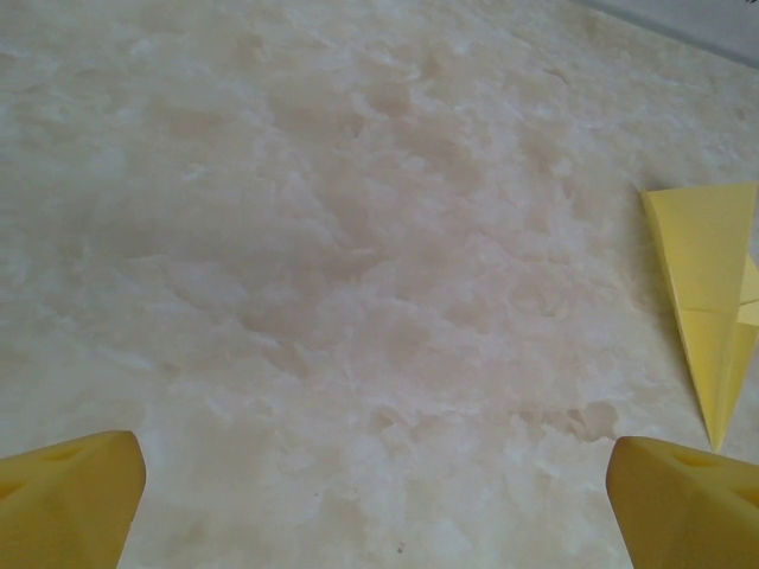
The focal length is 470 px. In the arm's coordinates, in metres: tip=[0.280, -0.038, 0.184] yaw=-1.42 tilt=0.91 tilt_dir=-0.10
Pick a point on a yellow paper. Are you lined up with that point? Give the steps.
Yellow paper: pixel (700, 224)
Where the gripper would land if lowered straight down: (276, 478)
Offset right in the image ≈ 0.296 m
Offset up in the image ≈ 0.180 m
Image right, in the arm's axes = (cos(yaw), sin(yaw)) = (cos(-1.42), sin(-1.42)) = (0.150, -0.989)
Image up, in the arm's axes = (-sin(yaw), cos(yaw)) = (0.989, 0.150)
Move = offset right · image right + offset up · image up = 0.296 · (0.150, -0.989) + 0.180 · (0.989, 0.150) = (0.222, -0.266) m
Target = tip + move = (0.280, -0.038) + (0.222, -0.266) = (0.502, -0.304) m
Distance to move = √(0.222² + (-0.266)²) = 0.346 m
Lined up (within 0.02 m)? 0.346 ≥ 0.02, so no
